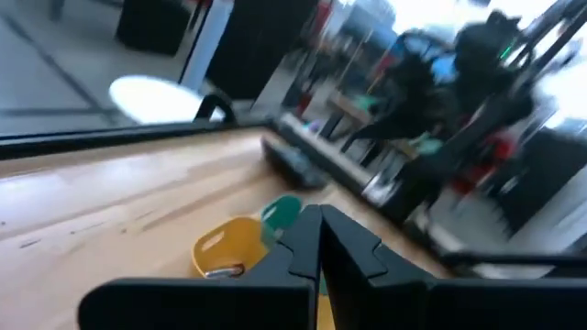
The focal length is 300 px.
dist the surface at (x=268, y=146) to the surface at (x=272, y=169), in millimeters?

roughly 44 millimetres

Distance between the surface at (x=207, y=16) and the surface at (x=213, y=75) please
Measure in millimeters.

roughly 754 millimetres

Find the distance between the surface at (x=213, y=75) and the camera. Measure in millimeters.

roughly 2845 millimetres

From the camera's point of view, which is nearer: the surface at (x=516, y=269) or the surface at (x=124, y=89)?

the surface at (x=516, y=269)

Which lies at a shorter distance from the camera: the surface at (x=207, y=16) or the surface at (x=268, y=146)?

the surface at (x=268, y=146)

